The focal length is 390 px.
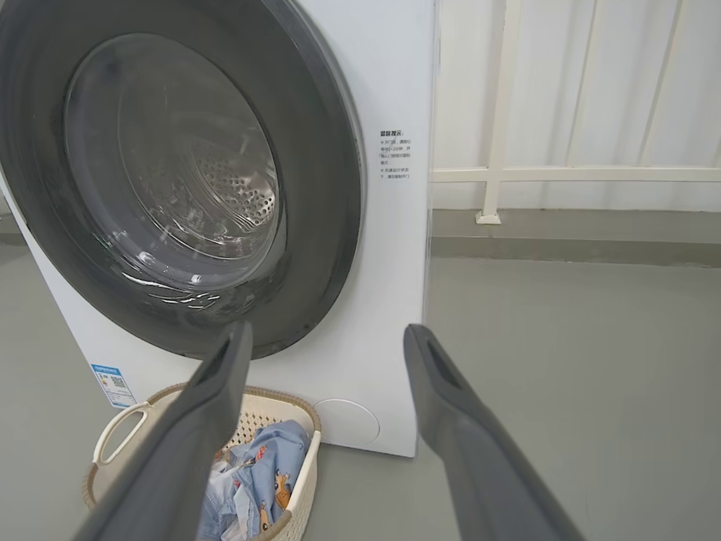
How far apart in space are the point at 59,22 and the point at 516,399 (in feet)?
2.75

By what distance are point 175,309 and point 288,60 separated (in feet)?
1.16

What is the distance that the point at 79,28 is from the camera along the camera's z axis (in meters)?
0.35

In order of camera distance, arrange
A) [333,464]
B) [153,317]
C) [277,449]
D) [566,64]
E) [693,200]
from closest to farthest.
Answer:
1. [277,449]
2. [153,317]
3. [333,464]
4. [566,64]
5. [693,200]

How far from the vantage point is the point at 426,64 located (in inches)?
13.25

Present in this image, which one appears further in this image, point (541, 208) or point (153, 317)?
point (541, 208)

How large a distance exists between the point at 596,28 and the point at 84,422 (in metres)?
1.44

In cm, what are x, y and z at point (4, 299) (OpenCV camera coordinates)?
(-114.7, 9.3, 110.4)

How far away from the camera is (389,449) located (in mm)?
587

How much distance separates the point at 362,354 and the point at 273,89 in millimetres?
328

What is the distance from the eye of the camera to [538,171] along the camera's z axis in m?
1.13

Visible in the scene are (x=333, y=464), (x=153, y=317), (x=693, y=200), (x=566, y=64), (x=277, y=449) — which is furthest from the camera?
(x=693, y=200)

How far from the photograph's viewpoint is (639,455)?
0.62 metres

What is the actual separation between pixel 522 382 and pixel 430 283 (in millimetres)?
385

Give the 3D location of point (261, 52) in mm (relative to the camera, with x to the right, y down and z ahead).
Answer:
(-83, -183, 317)

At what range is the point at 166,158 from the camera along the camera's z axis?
0.46 metres

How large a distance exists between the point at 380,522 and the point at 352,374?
207mm

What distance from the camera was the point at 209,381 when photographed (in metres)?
0.08

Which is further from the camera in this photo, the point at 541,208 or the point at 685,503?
the point at 541,208

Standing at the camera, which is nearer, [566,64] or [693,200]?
[566,64]

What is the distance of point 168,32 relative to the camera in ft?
1.10

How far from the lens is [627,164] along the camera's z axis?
44.64 inches

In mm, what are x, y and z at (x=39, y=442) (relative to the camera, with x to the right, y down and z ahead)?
(-591, 320, 638)
